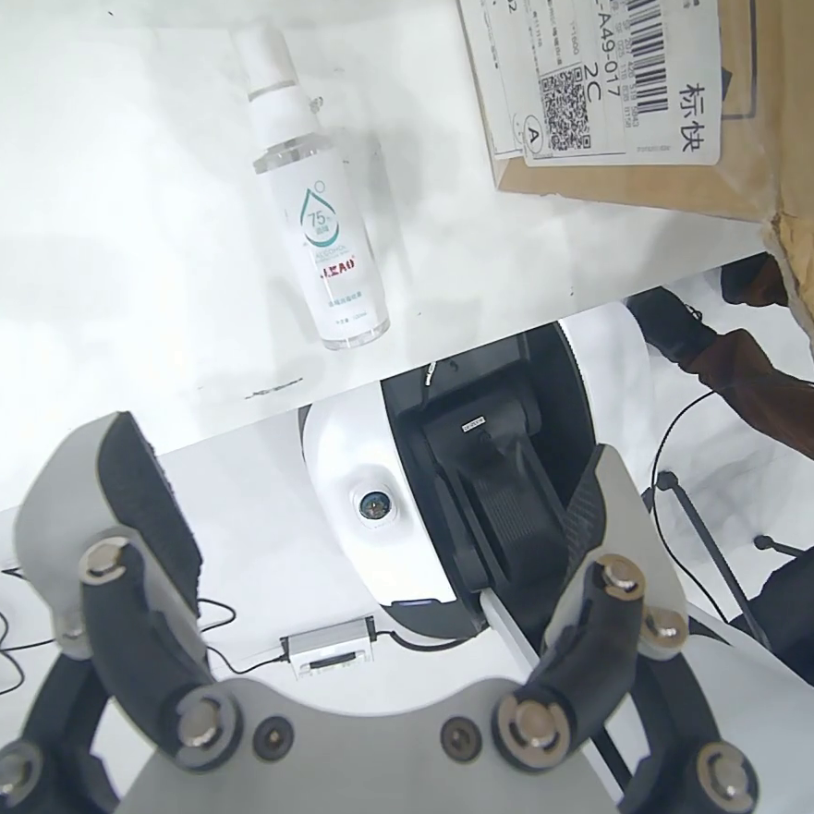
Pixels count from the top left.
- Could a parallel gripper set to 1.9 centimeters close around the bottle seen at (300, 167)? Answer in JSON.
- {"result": false}
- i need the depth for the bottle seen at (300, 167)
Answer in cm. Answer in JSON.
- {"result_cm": 18.6}
